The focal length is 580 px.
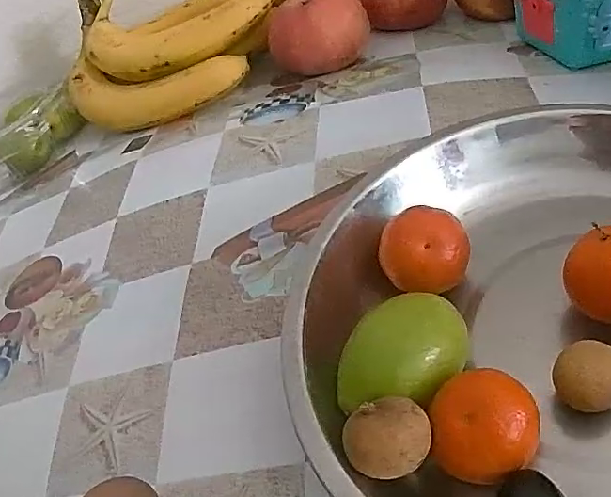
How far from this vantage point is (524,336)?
20.9 centimetres

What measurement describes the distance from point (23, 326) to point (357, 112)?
0.794 ft

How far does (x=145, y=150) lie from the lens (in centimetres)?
42.0

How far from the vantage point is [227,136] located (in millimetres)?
389

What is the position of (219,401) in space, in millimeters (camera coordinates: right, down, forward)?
(-37, 62, 236)

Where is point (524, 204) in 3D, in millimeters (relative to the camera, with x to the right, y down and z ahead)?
(99, -23, 256)

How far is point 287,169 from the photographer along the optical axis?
0.337 meters

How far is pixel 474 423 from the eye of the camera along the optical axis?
0.521ft

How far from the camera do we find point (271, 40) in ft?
1.342

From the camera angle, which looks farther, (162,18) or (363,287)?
(162,18)

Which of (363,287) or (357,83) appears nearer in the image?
(363,287)

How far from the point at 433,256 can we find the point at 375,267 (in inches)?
1.19

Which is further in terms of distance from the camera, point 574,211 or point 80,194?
point 80,194

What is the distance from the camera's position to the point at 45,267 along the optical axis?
0.366m

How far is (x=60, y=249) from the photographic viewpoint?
1.221ft

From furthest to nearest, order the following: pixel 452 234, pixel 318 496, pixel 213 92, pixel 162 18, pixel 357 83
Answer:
pixel 162 18 → pixel 213 92 → pixel 357 83 → pixel 452 234 → pixel 318 496

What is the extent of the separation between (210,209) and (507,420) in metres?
0.224

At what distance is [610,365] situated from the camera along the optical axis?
16.7 cm

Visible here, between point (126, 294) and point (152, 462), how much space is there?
0.363 ft

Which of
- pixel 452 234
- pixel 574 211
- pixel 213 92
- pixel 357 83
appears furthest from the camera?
pixel 213 92

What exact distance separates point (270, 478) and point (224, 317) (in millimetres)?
89

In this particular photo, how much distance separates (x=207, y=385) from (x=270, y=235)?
0.088m

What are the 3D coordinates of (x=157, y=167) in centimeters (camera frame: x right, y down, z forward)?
(-10.3, -6.0, 39.2)
